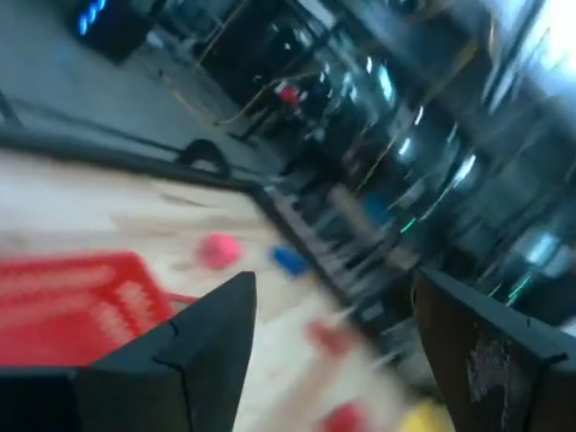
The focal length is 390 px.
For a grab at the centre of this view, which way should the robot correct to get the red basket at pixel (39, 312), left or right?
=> left
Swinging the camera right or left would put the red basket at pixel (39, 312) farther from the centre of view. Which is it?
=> right
